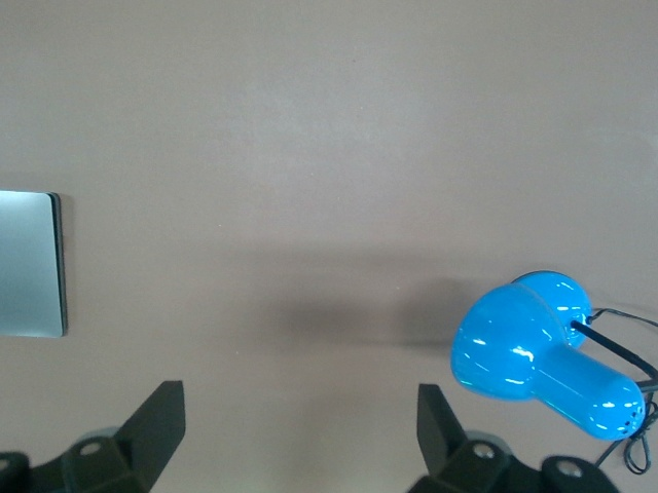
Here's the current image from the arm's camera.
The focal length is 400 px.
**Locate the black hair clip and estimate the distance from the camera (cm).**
This photo doesn't show any black hair clip.

